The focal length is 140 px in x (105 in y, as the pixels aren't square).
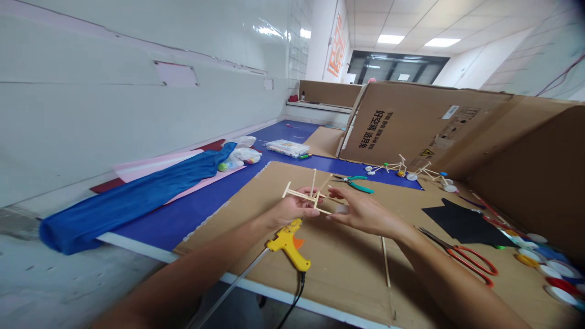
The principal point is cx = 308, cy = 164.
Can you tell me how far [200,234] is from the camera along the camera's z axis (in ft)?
1.102

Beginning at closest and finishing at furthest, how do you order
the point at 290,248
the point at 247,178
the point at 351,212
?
the point at 351,212 → the point at 290,248 → the point at 247,178

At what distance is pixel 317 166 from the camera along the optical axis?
2.395ft

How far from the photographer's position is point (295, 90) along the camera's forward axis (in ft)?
4.789

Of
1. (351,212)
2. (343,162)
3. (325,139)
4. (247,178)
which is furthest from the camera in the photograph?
(325,139)

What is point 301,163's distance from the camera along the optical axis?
2.429 ft

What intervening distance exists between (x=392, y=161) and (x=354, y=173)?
0.225 m

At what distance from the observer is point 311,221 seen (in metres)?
0.394

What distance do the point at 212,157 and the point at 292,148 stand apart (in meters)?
0.377

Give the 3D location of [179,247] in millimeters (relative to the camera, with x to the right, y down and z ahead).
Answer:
(-285, 243, 316)

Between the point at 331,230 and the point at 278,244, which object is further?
the point at 331,230

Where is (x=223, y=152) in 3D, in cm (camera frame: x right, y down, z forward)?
(-35.6, -6.6, 59.5)

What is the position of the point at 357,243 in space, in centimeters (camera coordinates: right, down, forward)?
(12.3, 26.4, 36.2)

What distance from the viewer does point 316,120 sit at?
1390 millimetres

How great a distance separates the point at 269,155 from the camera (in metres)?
0.754

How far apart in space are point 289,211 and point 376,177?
1.624 ft

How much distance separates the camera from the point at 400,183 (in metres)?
0.633

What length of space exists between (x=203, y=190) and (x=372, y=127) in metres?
0.734

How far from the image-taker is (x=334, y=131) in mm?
1214

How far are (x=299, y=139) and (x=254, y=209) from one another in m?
0.692

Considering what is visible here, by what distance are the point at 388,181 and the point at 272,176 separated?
0.499 metres

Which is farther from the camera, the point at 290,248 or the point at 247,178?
the point at 247,178

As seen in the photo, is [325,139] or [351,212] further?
[325,139]
